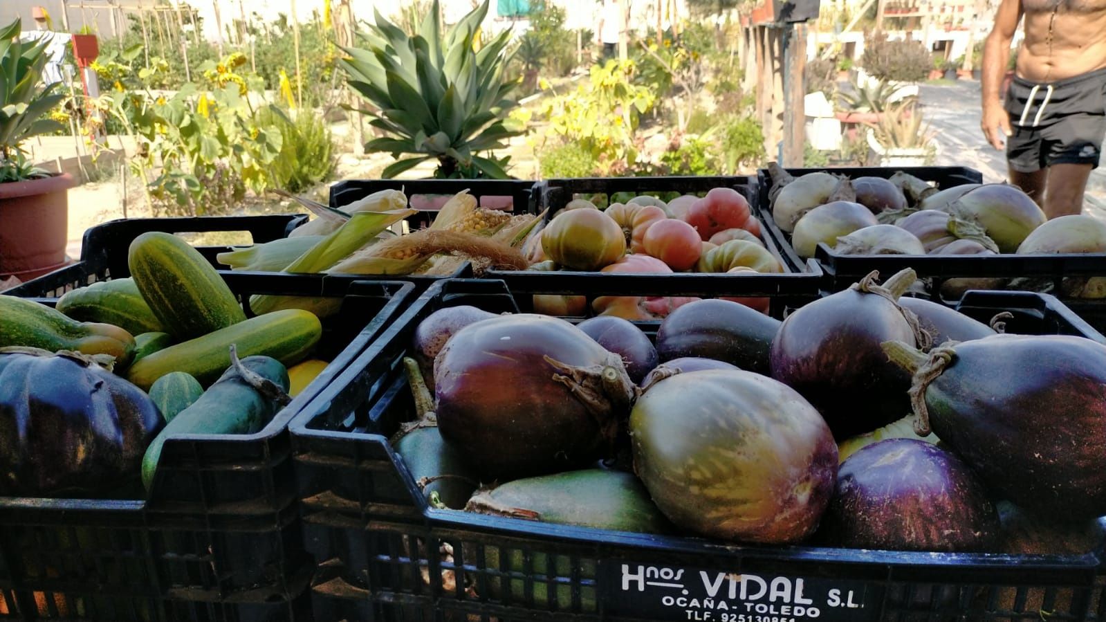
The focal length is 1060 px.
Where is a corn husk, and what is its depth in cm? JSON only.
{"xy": [330, 258], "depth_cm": 111.5}
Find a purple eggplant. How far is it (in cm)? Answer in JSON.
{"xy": [908, 500], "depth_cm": 68.3}
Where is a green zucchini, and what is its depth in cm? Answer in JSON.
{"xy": [245, 337], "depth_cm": 93.5}
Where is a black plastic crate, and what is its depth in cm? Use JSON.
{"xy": [669, 282], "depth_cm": 101.9}
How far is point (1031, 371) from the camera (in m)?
0.690
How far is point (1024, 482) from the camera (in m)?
0.685
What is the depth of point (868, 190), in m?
1.463
